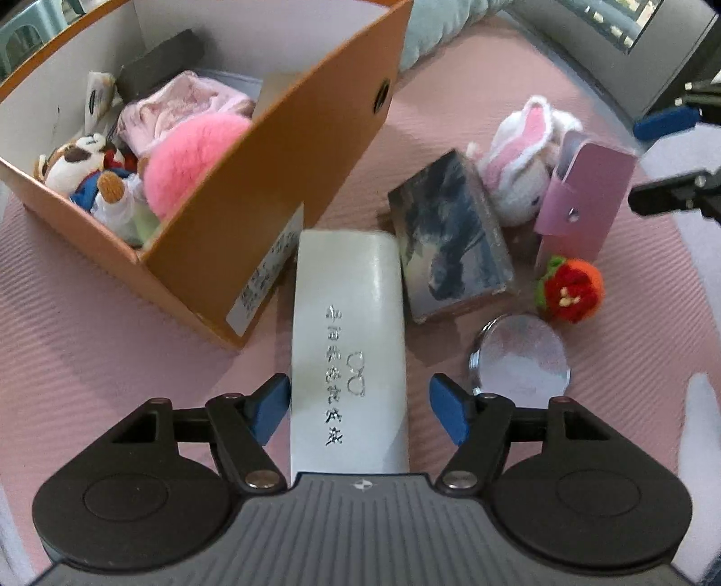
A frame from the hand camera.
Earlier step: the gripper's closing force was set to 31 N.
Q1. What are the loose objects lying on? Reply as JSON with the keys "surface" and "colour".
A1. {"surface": "ribbed fabric", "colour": "pink"}

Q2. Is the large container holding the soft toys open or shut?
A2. It is open at the top, with the toys inside visible.

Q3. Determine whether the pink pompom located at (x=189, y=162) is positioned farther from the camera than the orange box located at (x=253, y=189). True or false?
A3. True.

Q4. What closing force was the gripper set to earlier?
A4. The closing force was set to 31 N.

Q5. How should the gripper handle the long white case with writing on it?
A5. Grip it gently but firmly by its two long sides so that it doesn't slip or get scratched.

